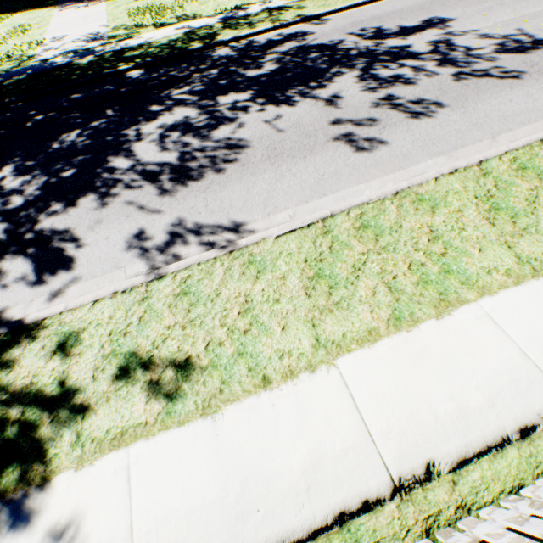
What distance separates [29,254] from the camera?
181 inches

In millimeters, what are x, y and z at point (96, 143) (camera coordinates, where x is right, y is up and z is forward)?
(-4154, 3028, 6438)

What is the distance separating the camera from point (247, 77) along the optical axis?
295 inches

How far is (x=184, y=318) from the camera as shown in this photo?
134 inches

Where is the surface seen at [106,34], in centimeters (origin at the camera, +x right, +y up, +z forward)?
(-720, 1034, 1184)

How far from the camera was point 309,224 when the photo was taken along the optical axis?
404 centimetres

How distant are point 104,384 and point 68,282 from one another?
1977mm

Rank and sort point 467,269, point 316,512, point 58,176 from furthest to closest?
1. point 58,176
2. point 467,269
3. point 316,512

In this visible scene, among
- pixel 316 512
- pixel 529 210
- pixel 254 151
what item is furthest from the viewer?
pixel 254 151

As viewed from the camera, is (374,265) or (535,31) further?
(535,31)

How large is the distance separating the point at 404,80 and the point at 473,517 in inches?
306

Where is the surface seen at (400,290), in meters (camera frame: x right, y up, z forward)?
(1.55, -0.23, 3.26)

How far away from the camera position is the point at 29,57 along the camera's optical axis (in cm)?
1135

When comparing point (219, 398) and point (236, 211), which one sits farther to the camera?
point (236, 211)

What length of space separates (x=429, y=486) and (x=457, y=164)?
14.5 ft

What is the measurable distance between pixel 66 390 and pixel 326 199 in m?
4.32

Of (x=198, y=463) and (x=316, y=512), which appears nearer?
(x=316, y=512)

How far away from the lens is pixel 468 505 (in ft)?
7.16

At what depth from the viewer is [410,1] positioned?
9.38 meters

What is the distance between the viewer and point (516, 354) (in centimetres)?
272

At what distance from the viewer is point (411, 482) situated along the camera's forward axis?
2.28 metres

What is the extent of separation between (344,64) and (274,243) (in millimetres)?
6348

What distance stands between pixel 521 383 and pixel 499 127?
4706mm
